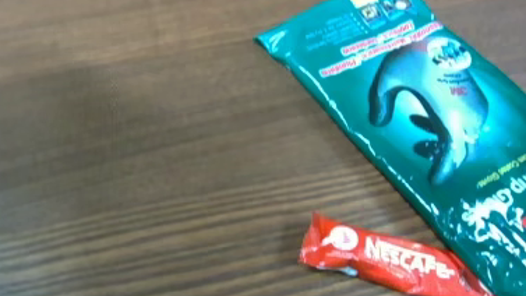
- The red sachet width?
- Close to 28 mm.
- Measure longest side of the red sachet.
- Looks like 101 mm.
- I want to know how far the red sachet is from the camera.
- It's 245 mm away.
